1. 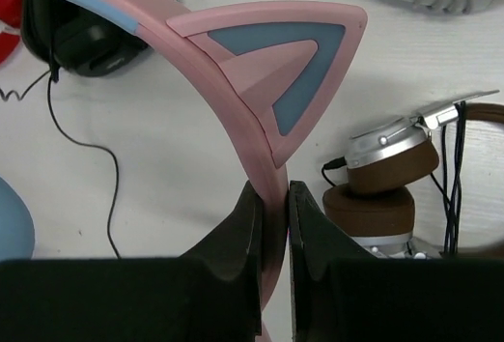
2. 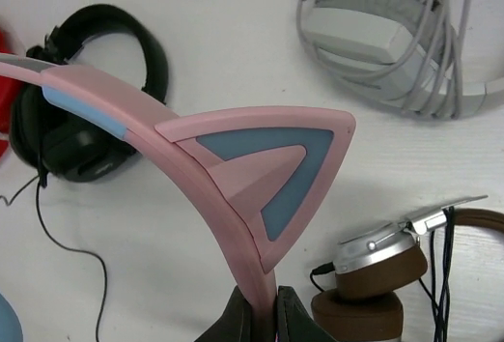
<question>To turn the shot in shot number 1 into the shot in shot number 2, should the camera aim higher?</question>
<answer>yes</answer>
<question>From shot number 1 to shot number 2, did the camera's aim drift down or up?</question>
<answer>up</answer>
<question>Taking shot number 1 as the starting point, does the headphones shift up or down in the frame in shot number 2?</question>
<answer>down</answer>
